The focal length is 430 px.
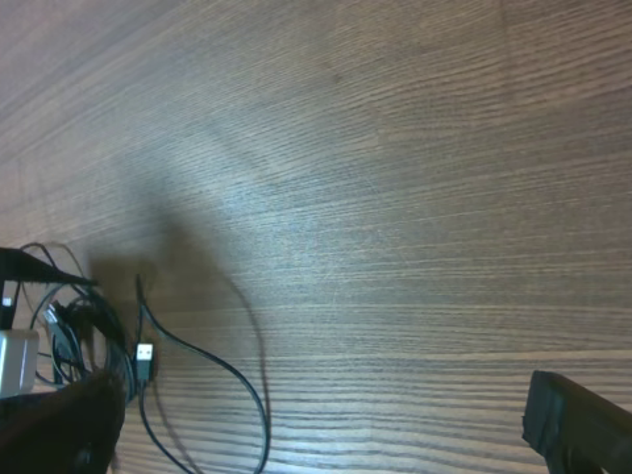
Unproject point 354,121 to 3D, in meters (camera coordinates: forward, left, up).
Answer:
(0.258, -0.024, 0.070)

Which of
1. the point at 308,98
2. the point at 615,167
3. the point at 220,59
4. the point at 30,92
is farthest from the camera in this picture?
the point at 30,92

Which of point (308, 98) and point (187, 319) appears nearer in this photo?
point (308, 98)

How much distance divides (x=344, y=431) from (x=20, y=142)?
43.9 centimetres

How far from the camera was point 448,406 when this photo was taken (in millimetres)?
237

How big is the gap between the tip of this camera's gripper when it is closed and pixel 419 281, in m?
0.158

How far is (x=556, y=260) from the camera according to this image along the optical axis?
20.5cm

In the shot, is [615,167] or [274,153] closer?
[615,167]

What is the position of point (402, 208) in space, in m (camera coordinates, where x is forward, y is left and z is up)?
(0.245, -0.050, 0.016)

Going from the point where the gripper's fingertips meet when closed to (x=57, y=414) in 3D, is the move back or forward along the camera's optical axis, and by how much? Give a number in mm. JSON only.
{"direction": "back", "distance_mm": 21}

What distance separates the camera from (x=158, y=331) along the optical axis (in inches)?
14.10

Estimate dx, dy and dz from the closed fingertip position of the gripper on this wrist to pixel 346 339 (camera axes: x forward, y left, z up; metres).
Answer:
(0.173, -0.016, -0.029)

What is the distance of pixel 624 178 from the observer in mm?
190

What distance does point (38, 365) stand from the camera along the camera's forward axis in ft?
1.511

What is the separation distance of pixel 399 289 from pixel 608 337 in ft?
0.346

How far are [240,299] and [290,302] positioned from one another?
1.72 inches

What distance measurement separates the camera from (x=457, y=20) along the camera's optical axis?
0.224 metres

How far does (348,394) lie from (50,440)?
8.55 inches

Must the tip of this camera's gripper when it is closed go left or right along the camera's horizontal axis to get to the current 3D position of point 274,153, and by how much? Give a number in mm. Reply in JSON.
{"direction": "left", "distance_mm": 31}

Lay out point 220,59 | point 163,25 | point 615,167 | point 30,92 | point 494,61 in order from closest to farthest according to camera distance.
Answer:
point 615,167 → point 494,61 → point 220,59 → point 163,25 → point 30,92

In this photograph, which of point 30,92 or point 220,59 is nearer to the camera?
point 220,59

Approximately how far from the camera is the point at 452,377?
23.5 cm

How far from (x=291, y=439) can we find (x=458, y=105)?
9.41 inches

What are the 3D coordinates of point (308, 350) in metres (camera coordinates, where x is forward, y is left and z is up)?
(0.283, 0.004, -0.075)

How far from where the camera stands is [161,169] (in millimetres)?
347

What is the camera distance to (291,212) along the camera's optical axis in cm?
28.4

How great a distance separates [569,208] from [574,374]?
3.21 inches
